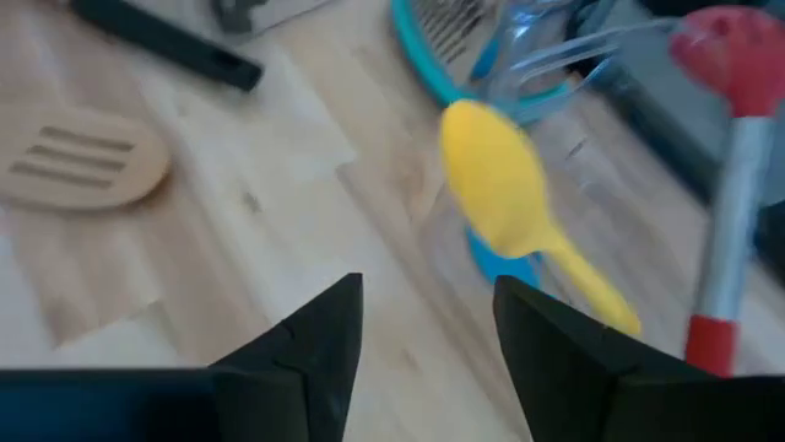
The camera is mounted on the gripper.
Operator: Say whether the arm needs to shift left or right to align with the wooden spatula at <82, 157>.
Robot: left
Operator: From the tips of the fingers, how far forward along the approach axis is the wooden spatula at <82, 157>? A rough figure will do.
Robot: 11 cm
